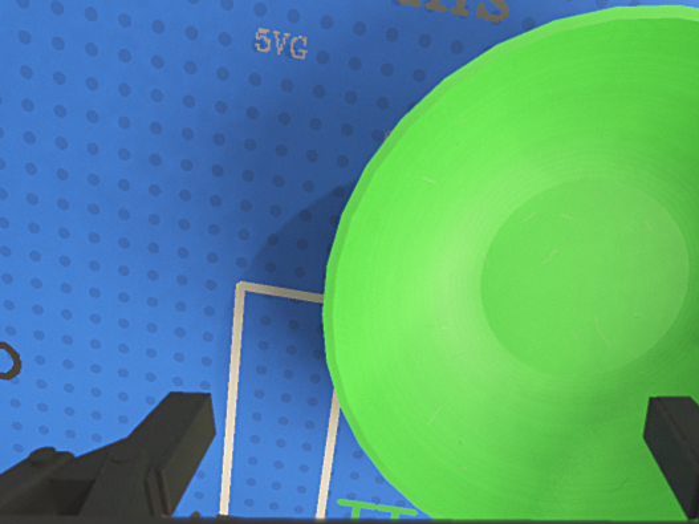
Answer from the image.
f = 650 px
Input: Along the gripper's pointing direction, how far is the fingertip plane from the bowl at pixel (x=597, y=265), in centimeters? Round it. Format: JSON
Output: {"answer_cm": 10}
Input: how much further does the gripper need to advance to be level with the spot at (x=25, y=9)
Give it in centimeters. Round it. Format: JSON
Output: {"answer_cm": 11}
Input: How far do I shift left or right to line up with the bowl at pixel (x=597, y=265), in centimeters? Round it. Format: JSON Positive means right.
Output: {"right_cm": 6}
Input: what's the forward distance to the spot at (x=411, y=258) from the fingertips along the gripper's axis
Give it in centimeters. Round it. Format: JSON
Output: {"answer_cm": 9}
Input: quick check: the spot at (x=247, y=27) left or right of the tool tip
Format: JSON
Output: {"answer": "left"}
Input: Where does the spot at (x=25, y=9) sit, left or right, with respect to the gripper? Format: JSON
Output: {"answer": "left"}
